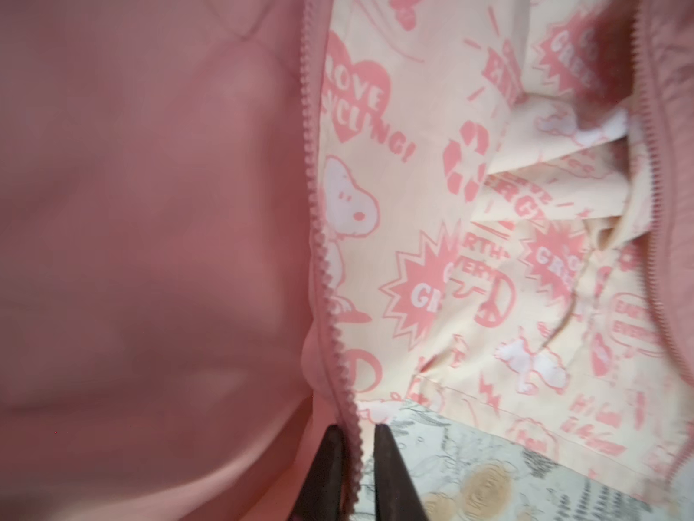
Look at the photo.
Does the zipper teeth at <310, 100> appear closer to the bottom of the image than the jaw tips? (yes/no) No
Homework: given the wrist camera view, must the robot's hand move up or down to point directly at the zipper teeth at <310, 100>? Up
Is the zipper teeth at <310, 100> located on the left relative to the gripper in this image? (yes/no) Yes
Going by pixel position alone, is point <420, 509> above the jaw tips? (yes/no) No
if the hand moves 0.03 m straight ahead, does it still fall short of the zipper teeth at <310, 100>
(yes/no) Yes
